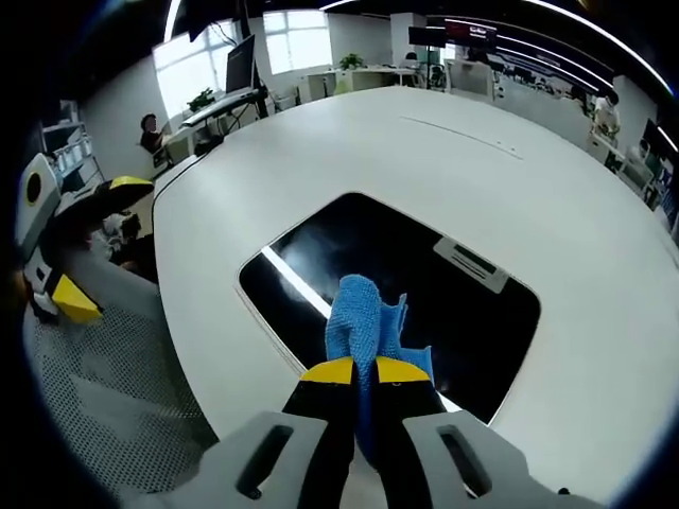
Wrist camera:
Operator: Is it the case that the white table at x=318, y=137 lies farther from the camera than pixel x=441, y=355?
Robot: Yes
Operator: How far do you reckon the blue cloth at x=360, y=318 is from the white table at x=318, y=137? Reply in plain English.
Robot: ~390 mm
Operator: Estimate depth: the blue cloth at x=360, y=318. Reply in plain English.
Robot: Somewhere near 113 mm.
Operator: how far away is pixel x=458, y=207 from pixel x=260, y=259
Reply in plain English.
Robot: 207 mm
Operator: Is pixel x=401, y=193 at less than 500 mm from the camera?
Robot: Yes
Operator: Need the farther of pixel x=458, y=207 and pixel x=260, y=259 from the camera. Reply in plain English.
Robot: pixel x=458, y=207
